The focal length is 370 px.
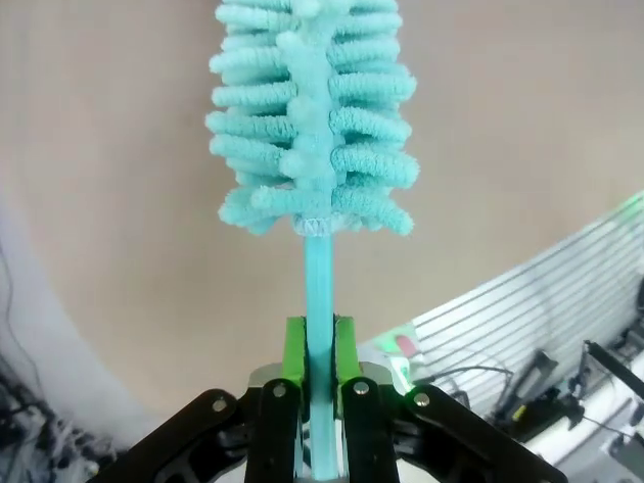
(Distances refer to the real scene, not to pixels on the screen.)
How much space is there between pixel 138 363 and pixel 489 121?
1.268 feet

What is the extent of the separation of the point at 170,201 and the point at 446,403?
0.788 feet

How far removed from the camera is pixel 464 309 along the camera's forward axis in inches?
20.30

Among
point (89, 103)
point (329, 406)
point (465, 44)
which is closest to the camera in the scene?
point (329, 406)

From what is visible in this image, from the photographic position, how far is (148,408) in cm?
32.4

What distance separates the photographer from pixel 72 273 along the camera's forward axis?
0.262 meters

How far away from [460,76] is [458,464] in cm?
28.8

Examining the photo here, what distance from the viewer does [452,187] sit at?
306mm

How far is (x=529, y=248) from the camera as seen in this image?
34.6cm

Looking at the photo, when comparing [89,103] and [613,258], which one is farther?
[613,258]

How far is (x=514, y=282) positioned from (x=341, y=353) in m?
0.508

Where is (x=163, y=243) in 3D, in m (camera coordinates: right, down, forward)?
(-0.125, 0.001, 0.272)

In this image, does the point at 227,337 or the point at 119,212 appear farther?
the point at 227,337

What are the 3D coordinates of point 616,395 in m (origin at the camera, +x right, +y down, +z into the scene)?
(0.705, 0.360, 0.623)

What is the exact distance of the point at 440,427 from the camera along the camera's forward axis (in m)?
0.083

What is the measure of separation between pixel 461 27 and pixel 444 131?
0.094 metres

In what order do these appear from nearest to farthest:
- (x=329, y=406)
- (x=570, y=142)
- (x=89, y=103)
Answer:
(x=329, y=406), (x=89, y=103), (x=570, y=142)

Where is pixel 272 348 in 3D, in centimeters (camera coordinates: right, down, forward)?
(-4.6, 9.8, 32.5)

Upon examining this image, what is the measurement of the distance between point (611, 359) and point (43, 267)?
0.763 m

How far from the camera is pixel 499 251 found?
0.340 meters

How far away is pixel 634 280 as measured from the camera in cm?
62.9

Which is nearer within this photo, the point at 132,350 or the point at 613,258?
the point at 132,350

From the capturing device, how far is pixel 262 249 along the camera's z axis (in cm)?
29.1
